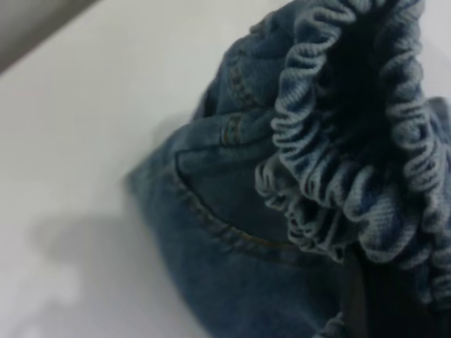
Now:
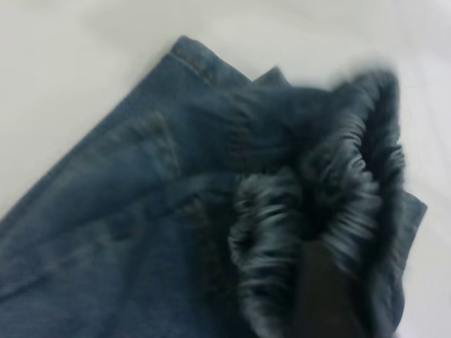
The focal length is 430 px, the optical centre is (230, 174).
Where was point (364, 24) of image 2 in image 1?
out of view
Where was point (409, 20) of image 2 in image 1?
out of view
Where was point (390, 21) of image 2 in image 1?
out of view
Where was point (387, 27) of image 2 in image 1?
out of view
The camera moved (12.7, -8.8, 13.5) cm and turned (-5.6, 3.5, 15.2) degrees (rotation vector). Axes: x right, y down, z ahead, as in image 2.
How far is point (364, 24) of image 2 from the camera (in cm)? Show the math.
In image 1: out of view, so can't triangulate
Depth ≈ 29.4 cm
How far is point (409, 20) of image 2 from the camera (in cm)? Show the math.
In image 1: out of view, so can't triangulate
Depth ≈ 30.3 cm
